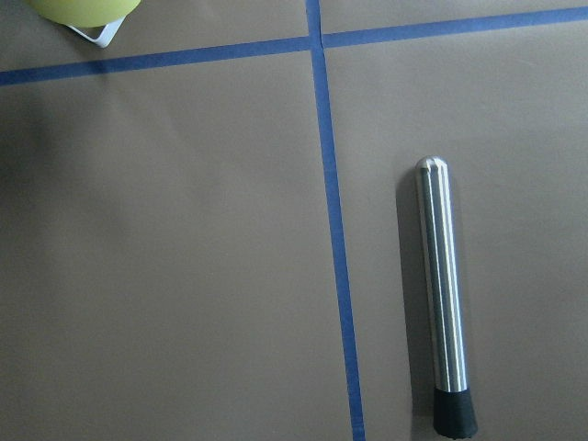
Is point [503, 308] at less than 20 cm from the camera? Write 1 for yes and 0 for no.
0
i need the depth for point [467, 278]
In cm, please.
~33.1 cm
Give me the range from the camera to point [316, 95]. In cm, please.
~31.5 cm
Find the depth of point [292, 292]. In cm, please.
~32.9 cm
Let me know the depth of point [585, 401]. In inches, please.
~13.5 in
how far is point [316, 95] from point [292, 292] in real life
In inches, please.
~5.9 in
